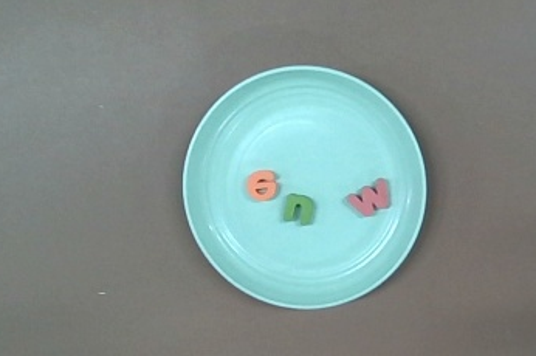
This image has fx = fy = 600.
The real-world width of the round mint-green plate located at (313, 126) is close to 20 centimetres.
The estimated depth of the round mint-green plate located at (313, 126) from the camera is 50 centimetres.
